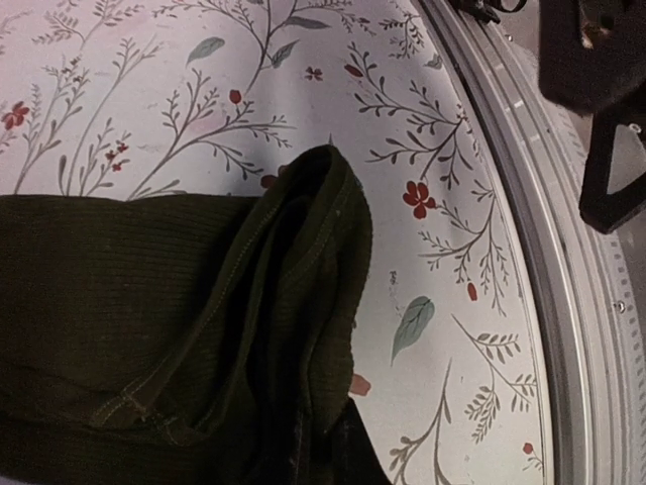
| shallower of the surface at 550,471 and the surface at 586,141 | the surface at 550,471 |
| dist the surface at 552,325 to the surface at 550,471 | 9 cm |
| depth reading for the surface at 182,455 | 8 cm |
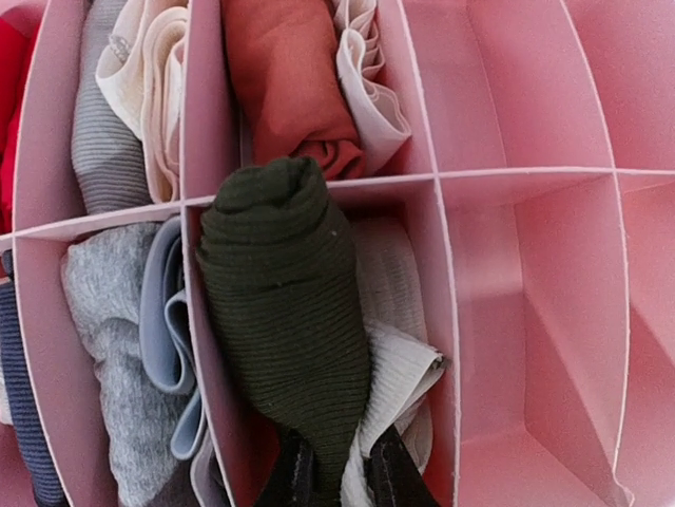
| shallower of the surface at 214,93 and the surface at 471,274 | the surface at 214,93 |
| dist the surface at 458,286 to the surface at 44,88 | 17 cm |
| depth reading for the surface at 272,173 | 7 cm |
